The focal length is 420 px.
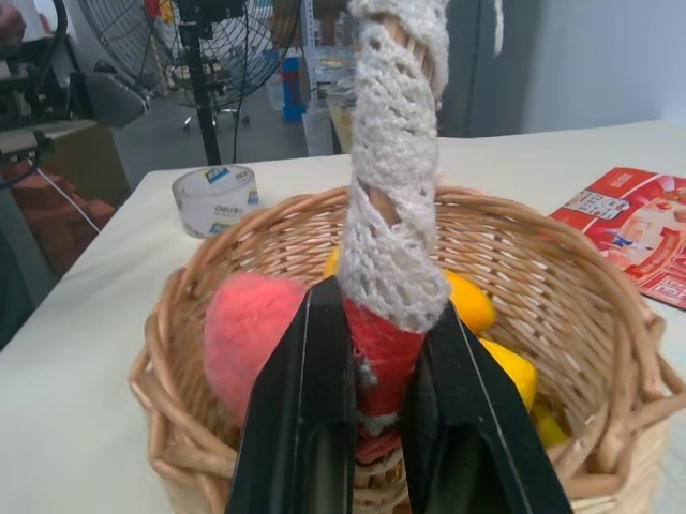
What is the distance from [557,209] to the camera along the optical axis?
44.5 cm

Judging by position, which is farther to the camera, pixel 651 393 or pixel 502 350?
pixel 502 350

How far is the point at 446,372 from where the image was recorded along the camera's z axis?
0.201 feet

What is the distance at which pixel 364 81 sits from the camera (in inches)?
2.52

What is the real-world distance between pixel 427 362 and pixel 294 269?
19.1cm

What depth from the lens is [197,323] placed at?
0.185 m

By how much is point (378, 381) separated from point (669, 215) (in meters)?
0.480

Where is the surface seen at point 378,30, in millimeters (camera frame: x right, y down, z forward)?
(6, -34, 63)

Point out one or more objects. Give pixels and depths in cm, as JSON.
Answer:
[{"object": "handle", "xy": [382, 354], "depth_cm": 6.5}, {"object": "tape roll", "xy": [214, 198], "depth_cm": 41.6}]

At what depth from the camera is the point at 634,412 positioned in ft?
0.372

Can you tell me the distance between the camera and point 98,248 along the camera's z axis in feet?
1.509

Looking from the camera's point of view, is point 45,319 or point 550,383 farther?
point 45,319

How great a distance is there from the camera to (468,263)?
26.8 cm

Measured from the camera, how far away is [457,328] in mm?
70

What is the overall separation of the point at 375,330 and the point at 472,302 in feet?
0.625

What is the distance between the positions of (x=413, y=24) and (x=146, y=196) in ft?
1.877

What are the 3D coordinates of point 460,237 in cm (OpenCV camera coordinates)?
(7.7, -1.2, 26.6)

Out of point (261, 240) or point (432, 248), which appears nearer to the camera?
point (432, 248)
